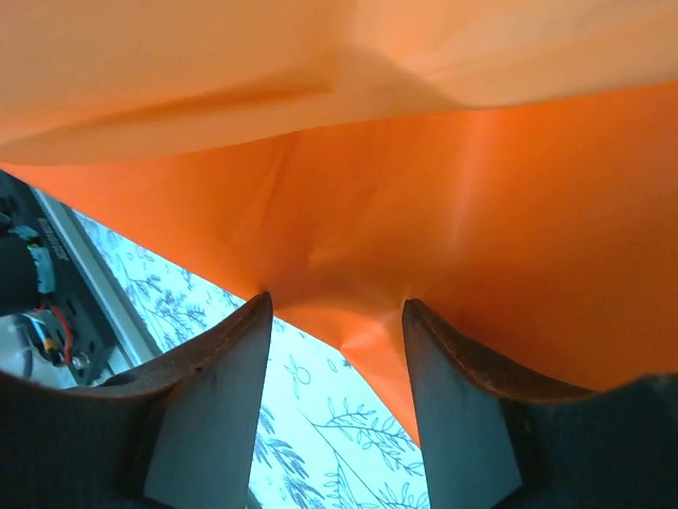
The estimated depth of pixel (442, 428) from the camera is 94 mm.
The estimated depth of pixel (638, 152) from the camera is 104 mm.
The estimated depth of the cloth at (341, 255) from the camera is 149 mm.
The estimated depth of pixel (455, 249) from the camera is 135 mm.
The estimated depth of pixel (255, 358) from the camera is 123 mm.
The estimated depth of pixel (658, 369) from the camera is 113 mm.
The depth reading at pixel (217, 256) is 142 mm.
